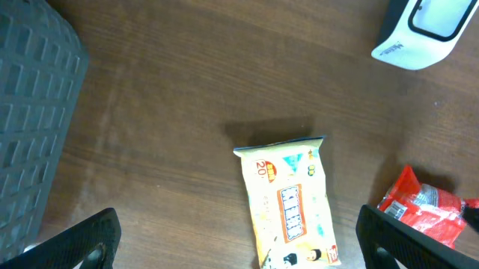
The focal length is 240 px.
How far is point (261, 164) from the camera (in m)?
0.341
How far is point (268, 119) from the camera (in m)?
0.379
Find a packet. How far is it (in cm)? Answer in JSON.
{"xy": [283, 172], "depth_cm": 34.2}
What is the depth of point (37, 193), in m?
0.307
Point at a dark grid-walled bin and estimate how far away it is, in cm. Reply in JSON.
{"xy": [43, 55], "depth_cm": 23.7}
